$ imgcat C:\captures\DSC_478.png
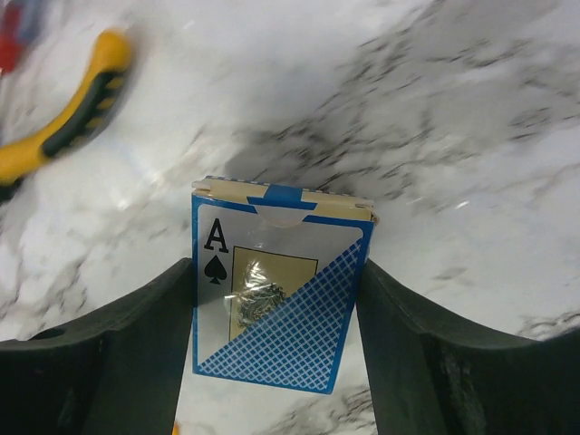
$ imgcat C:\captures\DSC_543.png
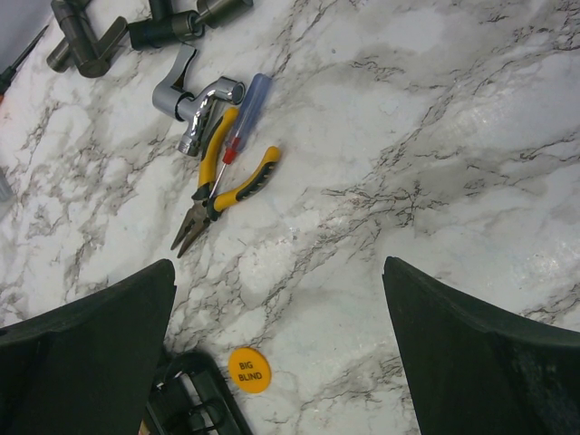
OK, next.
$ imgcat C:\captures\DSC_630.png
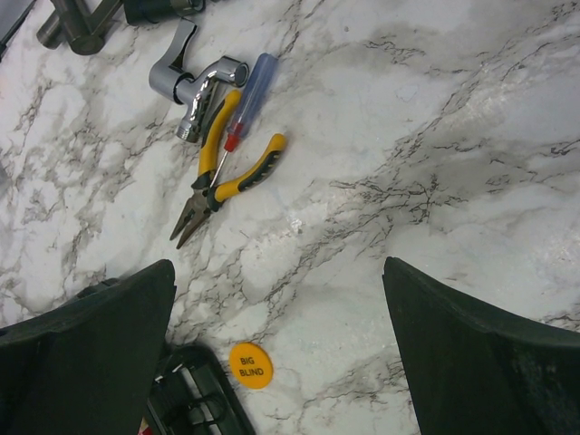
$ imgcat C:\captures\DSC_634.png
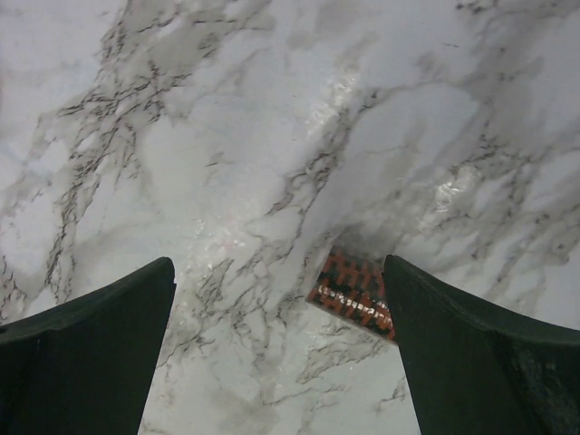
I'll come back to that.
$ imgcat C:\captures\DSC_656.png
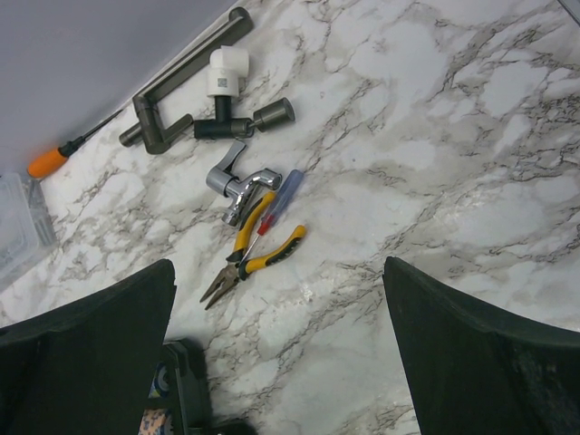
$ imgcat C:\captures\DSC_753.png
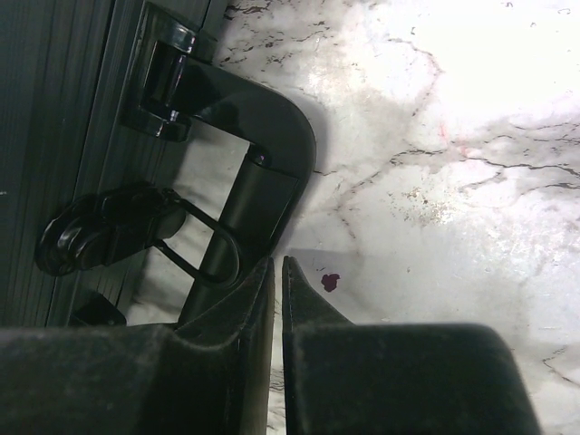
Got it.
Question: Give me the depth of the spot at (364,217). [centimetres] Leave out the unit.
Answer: 14.7

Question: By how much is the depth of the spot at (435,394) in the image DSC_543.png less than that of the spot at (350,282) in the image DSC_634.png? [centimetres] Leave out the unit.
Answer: 10.2

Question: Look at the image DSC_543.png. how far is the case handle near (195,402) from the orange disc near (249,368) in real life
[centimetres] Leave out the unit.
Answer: 7.4

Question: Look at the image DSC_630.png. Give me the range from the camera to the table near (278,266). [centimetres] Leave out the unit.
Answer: 31.8

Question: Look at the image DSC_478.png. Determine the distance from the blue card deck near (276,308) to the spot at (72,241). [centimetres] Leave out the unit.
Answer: 11.2

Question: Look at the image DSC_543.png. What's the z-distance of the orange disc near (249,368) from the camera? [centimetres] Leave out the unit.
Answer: 36.0

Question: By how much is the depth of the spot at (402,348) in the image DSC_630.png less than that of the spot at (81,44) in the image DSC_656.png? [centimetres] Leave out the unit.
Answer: 29.8

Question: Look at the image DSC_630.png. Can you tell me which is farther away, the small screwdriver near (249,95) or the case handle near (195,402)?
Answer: case handle

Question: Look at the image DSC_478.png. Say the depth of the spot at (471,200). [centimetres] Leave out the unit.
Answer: 15.1

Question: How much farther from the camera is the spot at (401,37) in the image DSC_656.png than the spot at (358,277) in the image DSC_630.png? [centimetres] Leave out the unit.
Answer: 8.1

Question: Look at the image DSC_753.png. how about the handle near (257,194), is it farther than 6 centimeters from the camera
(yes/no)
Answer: Yes

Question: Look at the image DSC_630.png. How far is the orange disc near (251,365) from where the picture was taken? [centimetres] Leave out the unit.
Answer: 34.9

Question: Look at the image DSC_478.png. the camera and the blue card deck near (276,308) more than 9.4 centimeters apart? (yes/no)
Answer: Yes

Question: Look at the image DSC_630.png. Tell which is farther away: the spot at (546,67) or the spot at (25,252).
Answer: spot at (25,252)

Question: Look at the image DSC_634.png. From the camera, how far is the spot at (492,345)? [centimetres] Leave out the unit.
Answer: 6.8

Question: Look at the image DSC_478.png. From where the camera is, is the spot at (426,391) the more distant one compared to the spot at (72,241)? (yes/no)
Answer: No

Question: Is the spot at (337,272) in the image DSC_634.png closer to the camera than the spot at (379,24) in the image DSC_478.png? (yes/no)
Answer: No

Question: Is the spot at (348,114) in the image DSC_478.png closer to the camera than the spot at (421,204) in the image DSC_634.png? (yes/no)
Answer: Yes

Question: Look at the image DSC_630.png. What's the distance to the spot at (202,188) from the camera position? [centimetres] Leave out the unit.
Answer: 32.2

